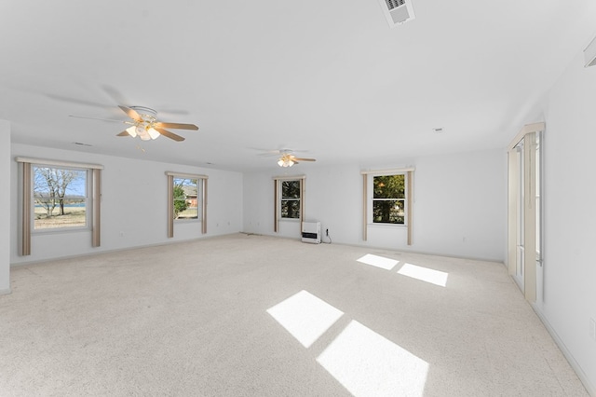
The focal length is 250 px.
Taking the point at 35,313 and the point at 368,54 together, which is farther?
the point at 35,313

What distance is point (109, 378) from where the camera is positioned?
5.58 feet

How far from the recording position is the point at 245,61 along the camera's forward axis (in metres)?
1.89

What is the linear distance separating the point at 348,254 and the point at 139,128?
461 cm

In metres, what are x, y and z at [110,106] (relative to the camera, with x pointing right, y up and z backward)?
(-2.09, 1.02, -2.75)

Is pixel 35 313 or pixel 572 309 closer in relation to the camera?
pixel 572 309

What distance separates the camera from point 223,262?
16.2ft

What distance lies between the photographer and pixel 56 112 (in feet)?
9.75

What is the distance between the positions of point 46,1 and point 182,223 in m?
6.78

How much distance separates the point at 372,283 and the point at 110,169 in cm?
632

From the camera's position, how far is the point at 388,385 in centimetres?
166

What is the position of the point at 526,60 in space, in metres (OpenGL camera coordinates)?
(1.71, 1.03, -1.85)

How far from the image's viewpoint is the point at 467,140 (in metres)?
4.32

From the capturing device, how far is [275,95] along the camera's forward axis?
2.49 meters

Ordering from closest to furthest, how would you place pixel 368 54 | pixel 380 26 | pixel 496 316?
pixel 380 26 < pixel 368 54 < pixel 496 316

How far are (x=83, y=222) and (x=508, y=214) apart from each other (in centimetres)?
846

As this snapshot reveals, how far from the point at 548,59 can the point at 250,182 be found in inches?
317

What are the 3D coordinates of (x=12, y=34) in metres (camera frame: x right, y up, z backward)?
(-1.80, 1.03, -1.56)

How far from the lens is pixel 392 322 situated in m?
2.51

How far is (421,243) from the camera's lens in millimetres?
5812

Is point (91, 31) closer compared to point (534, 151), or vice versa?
point (91, 31)

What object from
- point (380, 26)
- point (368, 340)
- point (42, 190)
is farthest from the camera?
point (42, 190)

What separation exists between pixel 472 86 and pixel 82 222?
7.45 m
